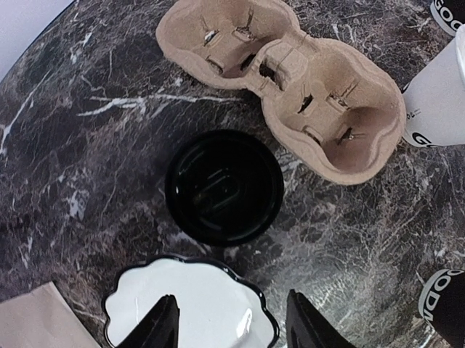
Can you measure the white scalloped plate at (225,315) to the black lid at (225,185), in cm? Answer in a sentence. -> The distance separating the white scalloped plate at (225,315) and the black lid at (225,185) is roughly 11.2 centimeters.
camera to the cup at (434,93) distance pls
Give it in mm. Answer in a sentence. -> The distance between the lens and the cup at (434,93) is 129 millimeters.
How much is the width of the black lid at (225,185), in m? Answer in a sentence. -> Edge to edge, the black lid at (225,185) spans 0.089 meters.
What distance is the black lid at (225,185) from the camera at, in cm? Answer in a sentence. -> From the lens, the black lid at (225,185) is about 20.2 centimeters away.
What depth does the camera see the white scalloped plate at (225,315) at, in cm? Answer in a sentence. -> Looking through the camera, the white scalloped plate at (225,315) is about 18.9 centimeters away.
